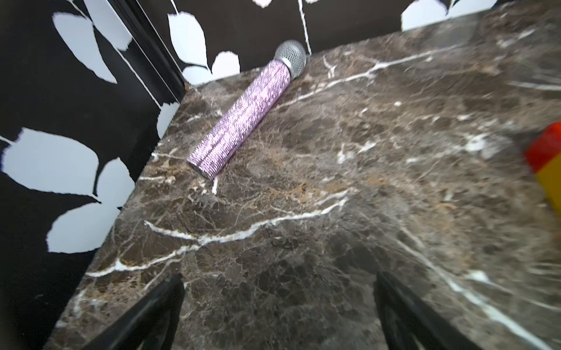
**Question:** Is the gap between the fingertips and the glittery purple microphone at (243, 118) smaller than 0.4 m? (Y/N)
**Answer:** Y

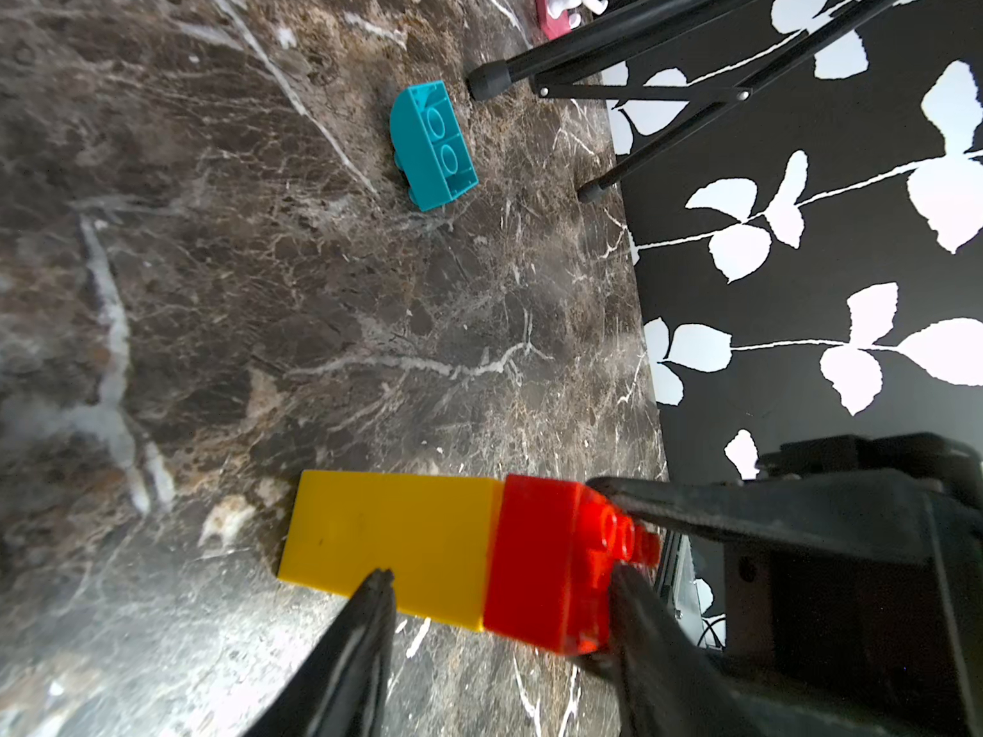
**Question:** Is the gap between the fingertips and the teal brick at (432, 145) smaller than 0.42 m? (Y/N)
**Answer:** Y

